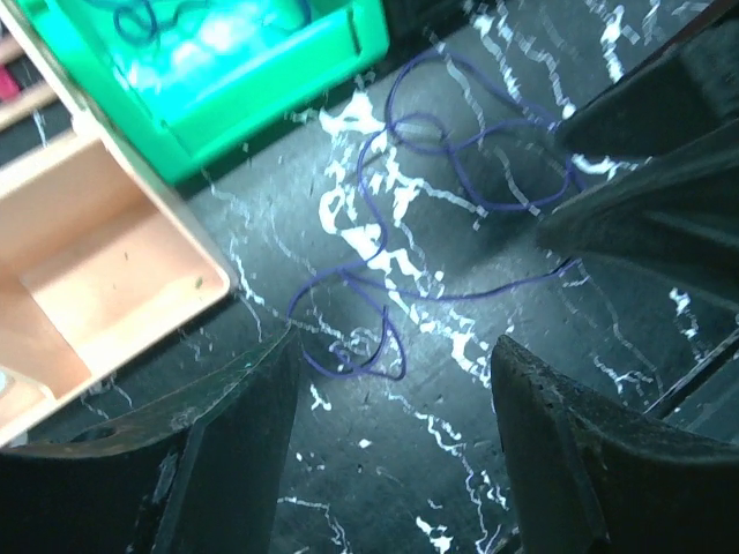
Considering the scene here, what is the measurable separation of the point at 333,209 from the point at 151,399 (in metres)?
0.131

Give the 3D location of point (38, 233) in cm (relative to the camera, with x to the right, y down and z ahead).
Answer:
(-12.9, -1.7, 20.1)

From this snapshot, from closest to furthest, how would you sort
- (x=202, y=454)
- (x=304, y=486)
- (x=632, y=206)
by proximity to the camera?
(x=202, y=454), (x=632, y=206), (x=304, y=486)

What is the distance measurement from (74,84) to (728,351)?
37.0cm

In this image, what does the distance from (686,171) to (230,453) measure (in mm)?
128

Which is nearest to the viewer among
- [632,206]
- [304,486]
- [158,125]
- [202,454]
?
[202,454]

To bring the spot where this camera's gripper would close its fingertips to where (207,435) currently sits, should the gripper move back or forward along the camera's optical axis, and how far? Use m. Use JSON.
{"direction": "back", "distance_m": 0.069}

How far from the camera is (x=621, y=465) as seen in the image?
0.059 m

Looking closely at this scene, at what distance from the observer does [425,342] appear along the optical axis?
0.889ft

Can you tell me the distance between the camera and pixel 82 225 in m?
0.226

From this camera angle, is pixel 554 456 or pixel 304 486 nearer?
pixel 554 456

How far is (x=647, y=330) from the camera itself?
0.292m

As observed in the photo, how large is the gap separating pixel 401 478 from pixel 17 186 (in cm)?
21.7

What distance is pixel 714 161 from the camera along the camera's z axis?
11.9cm

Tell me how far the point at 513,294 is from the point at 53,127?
246 mm

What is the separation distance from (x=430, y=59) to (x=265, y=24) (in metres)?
0.087

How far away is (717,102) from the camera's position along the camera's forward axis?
0.167 metres

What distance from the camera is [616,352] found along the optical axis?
289 mm

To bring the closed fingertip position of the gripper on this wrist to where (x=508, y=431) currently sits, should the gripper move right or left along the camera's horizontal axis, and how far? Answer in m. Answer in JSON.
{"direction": "right", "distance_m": 0.028}

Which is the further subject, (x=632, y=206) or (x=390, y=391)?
(x=390, y=391)

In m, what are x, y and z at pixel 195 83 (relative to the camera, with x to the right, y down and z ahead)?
(-0.084, -0.094, 0.249)

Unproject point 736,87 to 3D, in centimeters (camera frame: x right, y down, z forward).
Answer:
(12.5, -6.5, 16.1)

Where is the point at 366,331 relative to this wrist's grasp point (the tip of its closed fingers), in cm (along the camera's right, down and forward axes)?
(-0.8, 1.0, 11.7)

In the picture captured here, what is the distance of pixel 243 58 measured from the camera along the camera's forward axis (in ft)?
0.826

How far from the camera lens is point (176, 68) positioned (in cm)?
24.7

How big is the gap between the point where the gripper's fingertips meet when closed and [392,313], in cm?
11.9

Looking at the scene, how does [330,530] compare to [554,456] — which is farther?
[330,530]
